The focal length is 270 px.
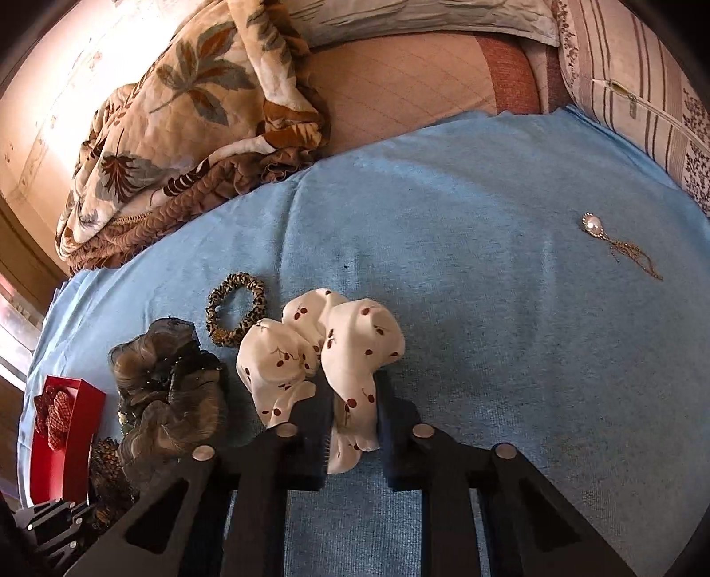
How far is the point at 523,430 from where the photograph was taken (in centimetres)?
9.5

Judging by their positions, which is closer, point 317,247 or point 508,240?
point 508,240

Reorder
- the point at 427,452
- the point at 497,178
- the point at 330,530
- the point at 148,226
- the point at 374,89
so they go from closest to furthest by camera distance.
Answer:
the point at 427,452
the point at 330,530
the point at 497,178
the point at 374,89
the point at 148,226

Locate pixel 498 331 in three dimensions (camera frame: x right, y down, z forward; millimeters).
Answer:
(76, 12, 125)

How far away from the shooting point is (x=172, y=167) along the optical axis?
27.8 centimetres

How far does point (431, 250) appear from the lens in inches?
6.60

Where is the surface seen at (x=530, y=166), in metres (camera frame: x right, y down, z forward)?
(0.167, -0.130, 0.186)

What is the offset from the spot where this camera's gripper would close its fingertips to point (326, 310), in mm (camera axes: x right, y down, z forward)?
(-13, -35, 5)

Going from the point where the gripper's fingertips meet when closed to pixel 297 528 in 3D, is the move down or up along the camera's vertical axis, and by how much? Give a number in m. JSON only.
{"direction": "down", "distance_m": 0.073}

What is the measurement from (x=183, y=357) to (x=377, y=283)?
0.12 metres

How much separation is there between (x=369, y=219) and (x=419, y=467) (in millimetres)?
180

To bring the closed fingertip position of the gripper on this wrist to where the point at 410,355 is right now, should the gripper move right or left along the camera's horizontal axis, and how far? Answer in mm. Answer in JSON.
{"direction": "right", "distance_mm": 30}

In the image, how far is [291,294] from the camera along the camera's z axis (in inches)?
7.31

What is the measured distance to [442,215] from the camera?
0.18 metres

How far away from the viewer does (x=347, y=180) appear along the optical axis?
25.4 cm

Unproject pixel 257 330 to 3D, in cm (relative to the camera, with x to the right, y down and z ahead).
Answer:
(-4.5, 1.2, 12.7)

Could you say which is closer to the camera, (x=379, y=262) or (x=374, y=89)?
(x=379, y=262)

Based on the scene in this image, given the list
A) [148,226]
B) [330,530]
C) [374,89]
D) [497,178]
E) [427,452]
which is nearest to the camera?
[427,452]

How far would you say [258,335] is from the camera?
0.408 feet

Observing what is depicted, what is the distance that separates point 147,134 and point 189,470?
0.39m

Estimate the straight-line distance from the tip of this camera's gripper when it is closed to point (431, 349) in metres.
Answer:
0.04

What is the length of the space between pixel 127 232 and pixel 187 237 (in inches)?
7.13

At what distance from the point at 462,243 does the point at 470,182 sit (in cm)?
7.6

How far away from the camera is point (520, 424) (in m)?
0.10

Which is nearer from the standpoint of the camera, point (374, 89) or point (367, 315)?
point (367, 315)

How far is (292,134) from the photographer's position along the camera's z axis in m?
0.29

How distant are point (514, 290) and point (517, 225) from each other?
0.06m
